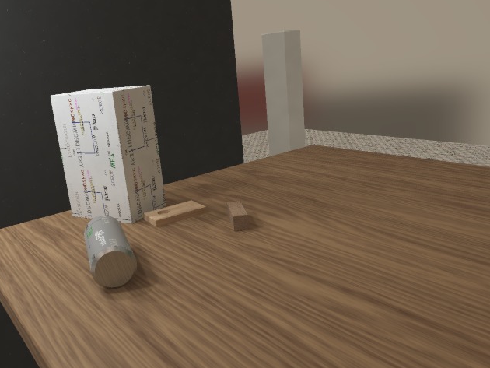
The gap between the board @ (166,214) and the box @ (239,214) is 2 inches.
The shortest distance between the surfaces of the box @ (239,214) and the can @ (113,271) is 6 inches.
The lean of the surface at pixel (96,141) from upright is 0 degrees.
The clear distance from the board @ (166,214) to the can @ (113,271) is 3 inches.
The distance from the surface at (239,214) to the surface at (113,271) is 9 inches.
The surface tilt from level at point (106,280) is 90 degrees.
